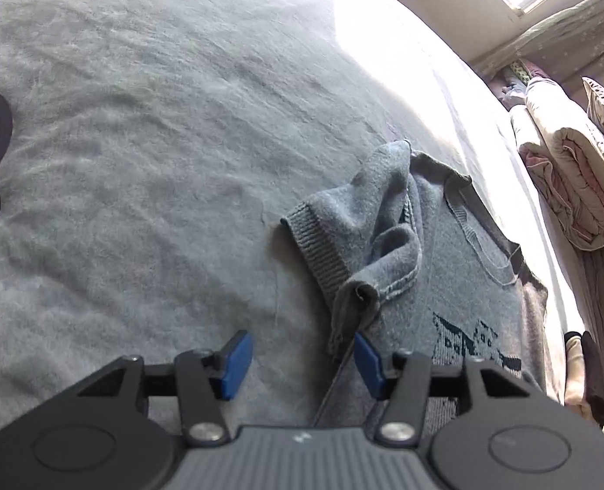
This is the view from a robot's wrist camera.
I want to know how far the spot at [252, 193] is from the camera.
Approximately 19.8 centimetres.

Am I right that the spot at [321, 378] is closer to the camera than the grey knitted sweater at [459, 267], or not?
Yes.

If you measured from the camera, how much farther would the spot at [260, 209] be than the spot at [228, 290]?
Approximately 3.4 centimetres.

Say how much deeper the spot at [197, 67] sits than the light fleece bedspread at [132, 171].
Approximately 6.1 centimetres.

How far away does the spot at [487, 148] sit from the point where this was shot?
Approximately 59.8 centimetres.

